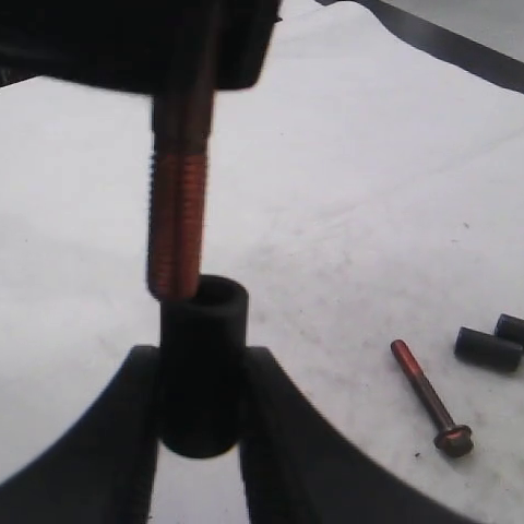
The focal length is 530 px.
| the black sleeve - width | 17 mm. |
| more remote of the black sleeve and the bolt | The bolt. |
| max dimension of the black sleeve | 37 mm. |
